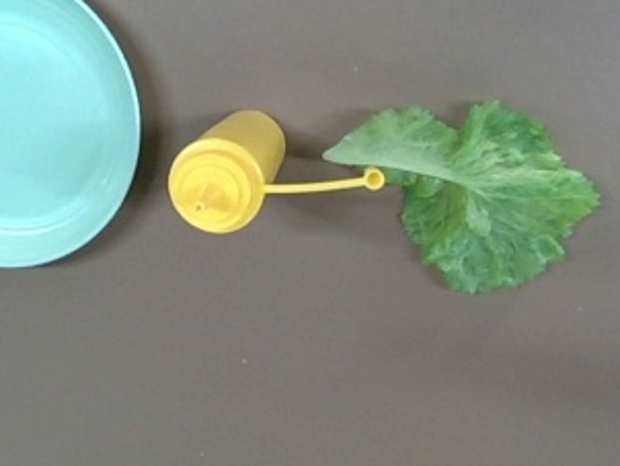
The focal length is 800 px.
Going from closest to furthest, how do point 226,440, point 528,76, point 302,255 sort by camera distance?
point 528,76 → point 302,255 → point 226,440

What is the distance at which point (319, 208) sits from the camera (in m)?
0.53

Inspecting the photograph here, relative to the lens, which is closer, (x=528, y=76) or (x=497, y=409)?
(x=528, y=76)

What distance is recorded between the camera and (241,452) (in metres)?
0.58

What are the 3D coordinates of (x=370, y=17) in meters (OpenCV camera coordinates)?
(0.038, -0.135, 0.500)

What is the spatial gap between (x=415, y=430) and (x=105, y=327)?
0.23 m

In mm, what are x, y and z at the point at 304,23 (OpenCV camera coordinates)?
(-3, -132, 504)

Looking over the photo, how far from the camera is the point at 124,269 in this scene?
0.56 m

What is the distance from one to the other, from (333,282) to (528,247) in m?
0.13

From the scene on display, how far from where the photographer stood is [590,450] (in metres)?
0.56

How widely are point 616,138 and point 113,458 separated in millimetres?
422

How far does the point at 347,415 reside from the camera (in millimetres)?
571

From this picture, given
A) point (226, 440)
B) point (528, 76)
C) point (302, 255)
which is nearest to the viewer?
point (528, 76)

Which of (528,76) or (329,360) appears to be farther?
(329,360)

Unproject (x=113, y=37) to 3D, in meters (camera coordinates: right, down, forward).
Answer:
(-0.121, -0.120, 0.488)

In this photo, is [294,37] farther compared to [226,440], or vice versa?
[226,440]

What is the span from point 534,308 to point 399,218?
111 mm

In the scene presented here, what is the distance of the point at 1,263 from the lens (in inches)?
21.11

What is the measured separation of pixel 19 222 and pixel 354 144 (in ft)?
0.78

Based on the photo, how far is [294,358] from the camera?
563mm

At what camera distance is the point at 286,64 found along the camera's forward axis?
51.1 centimetres

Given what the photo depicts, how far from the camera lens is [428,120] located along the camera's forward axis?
495 millimetres

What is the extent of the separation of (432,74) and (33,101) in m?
0.26
